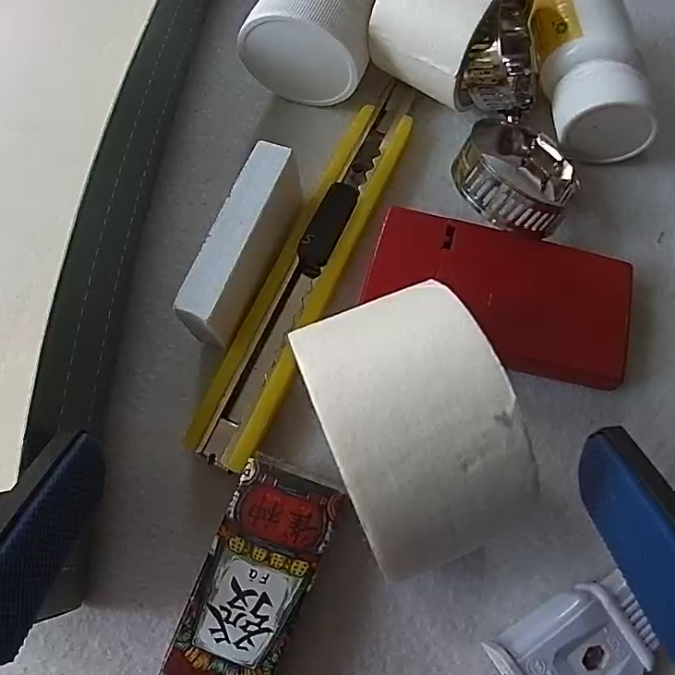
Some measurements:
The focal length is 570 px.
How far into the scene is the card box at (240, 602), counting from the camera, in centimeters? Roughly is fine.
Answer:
11 cm
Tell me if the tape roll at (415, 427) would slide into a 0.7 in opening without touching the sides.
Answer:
no
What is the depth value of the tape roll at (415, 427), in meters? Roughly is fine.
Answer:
0.08 m
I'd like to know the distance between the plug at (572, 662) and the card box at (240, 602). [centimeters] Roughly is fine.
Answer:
7 cm
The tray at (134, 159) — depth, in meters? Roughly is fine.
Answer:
0.15 m
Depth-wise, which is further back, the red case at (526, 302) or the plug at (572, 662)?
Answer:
the red case
